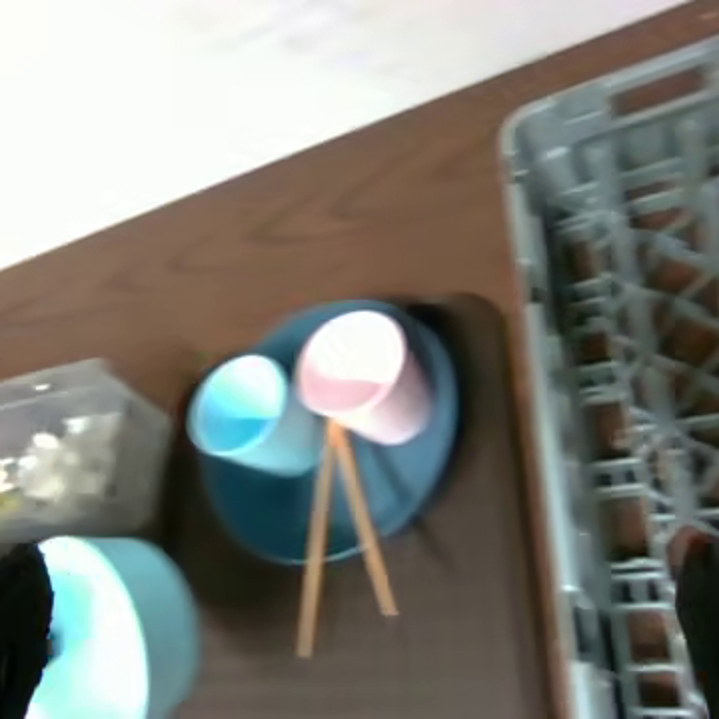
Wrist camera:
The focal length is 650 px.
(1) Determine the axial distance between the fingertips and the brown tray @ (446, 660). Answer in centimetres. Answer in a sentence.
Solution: Along the tool axis, the brown tray @ (446, 660) sits beyond the tool tip by 21.2 cm.
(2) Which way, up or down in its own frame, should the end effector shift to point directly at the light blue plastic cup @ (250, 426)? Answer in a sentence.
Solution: For pointing at the light blue plastic cup @ (250, 426), the required vertical shift in the gripper's frame is down.
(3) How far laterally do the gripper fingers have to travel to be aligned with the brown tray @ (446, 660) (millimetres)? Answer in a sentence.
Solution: Taken left-right from the claw, the brown tray @ (446, 660) is located 58 mm to the right.
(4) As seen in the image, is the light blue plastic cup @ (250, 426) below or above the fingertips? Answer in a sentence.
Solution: In the image, the light blue plastic cup @ (250, 426) is above the fingertips.
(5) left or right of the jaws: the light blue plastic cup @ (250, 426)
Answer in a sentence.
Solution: Horizontally, the light blue plastic cup @ (250, 426) is offset from the gripper to the left.
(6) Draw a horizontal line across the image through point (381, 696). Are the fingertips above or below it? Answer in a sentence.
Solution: In the image, the fingertips are above point (381, 696).
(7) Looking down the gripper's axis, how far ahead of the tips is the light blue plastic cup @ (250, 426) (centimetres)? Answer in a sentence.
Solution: Along the gripper's pointing direction, the light blue plastic cup @ (250, 426) lies ahead of the fingertips by 34.5 cm.
